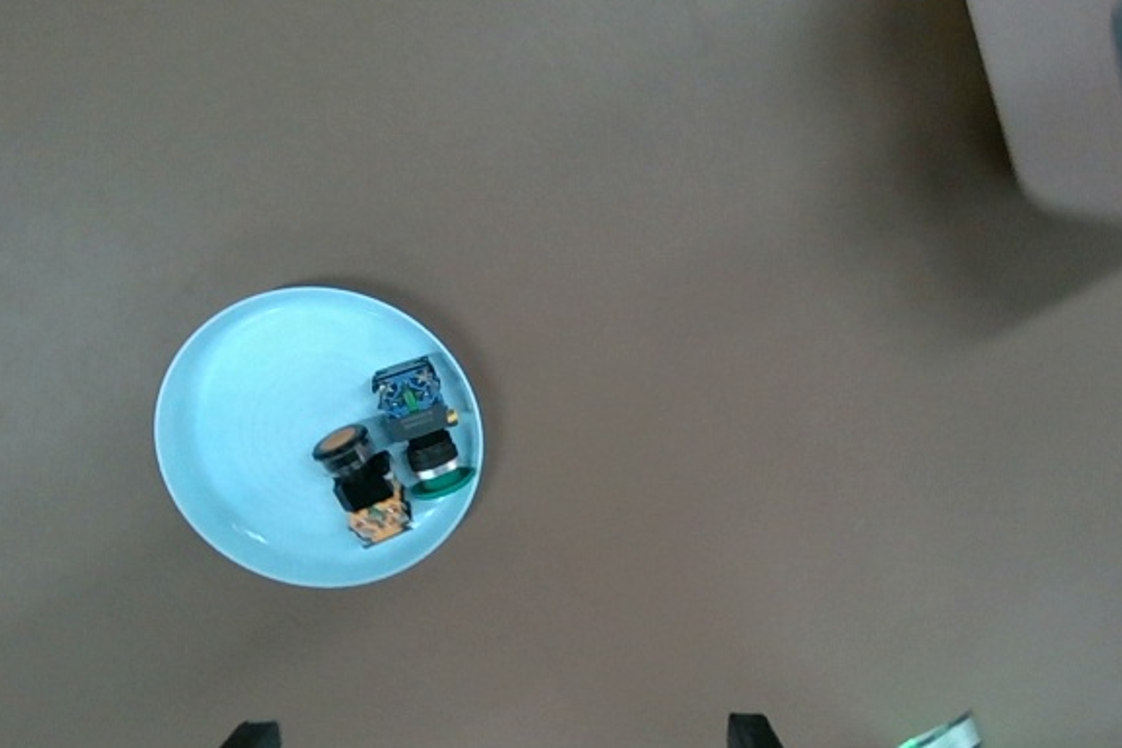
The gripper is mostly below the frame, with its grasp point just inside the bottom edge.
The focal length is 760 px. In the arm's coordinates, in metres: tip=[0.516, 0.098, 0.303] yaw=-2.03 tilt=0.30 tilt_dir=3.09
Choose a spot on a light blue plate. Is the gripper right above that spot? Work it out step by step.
Light blue plate: at (279, 369)
Where the gripper would land: (473, 370)
Offset right in the picture ~ -0.111 m
Offset up in the picture ~ 0.008 m
Picture right, in the arm's axes = (cos(yaw), sin(yaw)) = (cos(-2.03), sin(-2.03)) = (-0.443, -0.896)
Picture up, in the arm's axes = (-sin(yaw), cos(yaw)) = (0.896, -0.443)
Move = offset right * picture right + offset up * picture up = -0.111 * (-0.443, -0.896) + 0.008 * (0.896, -0.443) = (0.056, 0.096) m
Goal = tip + move = (0.516, 0.098) + (0.056, 0.096) = (0.572, 0.194) m
Distance to move = sqrt(0.056**2 + 0.096**2) = 0.111 m
Lined up (within 0.02 m)? 0.111 >= 0.02, so no
